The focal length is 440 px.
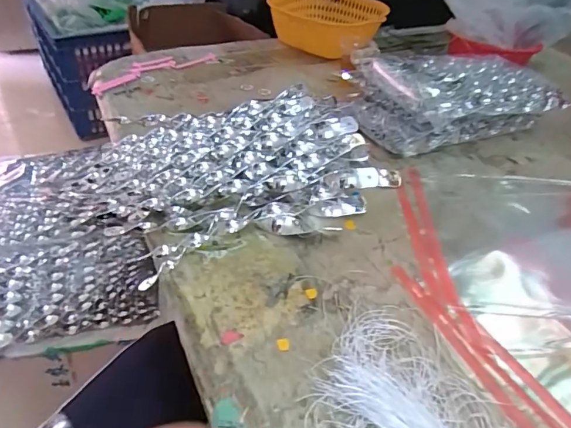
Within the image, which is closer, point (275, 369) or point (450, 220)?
point (275, 369)

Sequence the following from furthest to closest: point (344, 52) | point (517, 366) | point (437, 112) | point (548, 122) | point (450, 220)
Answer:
1. point (344, 52)
2. point (548, 122)
3. point (437, 112)
4. point (450, 220)
5. point (517, 366)

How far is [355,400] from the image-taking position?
35.8 cm

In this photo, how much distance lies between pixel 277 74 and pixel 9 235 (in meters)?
0.58

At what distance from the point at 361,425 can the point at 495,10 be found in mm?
814

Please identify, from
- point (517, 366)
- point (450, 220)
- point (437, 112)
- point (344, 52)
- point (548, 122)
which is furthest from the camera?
point (344, 52)

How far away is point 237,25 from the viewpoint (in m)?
1.43

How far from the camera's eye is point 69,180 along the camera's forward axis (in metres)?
0.95

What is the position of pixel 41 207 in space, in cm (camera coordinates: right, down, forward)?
(-48.7, -1.3, 86.6)

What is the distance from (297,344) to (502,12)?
0.79 meters

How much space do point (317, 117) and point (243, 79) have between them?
0.958 ft

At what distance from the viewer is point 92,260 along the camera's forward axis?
828 mm

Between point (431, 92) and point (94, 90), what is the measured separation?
53.2 cm

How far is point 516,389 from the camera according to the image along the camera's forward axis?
384mm

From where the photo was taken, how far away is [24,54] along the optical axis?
2.28 meters

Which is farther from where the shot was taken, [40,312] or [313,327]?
[40,312]

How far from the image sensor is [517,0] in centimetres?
81.3

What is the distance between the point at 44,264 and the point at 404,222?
641mm

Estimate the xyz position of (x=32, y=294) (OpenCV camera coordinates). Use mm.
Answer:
(-439, 139, 764)

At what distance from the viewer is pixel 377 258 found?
1.582ft

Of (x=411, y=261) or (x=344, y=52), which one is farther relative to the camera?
(x=344, y=52)

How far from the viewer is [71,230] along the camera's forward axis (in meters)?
0.85

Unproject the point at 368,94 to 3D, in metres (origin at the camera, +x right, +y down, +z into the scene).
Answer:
(0.136, -0.196, 0.703)
